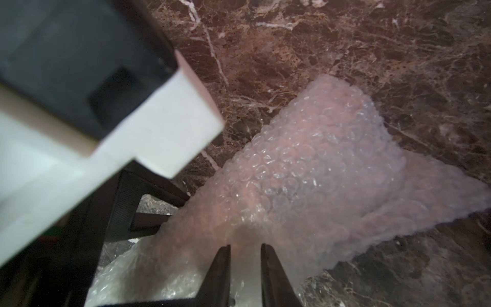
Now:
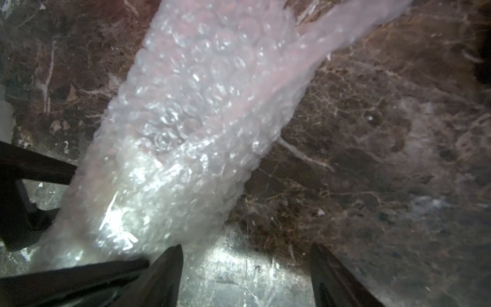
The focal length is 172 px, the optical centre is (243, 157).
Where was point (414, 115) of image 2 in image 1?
[433, 254]
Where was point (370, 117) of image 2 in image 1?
[398, 242]
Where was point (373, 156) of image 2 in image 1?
[394, 274]
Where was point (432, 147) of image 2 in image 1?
[442, 286]
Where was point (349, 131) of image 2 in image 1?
[379, 246]
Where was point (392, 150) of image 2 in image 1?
[410, 276]
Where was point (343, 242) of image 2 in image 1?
out of view
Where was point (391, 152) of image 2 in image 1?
[409, 276]
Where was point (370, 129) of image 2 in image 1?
[396, 251]
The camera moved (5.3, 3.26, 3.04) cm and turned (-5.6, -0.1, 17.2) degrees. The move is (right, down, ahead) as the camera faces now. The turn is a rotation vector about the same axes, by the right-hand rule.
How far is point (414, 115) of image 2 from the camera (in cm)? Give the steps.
In image 1: (433, 254)
Lens distortion: small, but non-square pixels can throw off triangulation
Depth by eye ≈ 10.0 cm
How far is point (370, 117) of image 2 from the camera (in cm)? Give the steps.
In image 1: (398, 242)
Lens distortion: small, but non-square pixels can throw off triangulation
Depth by eye ≈ 10.5 cm
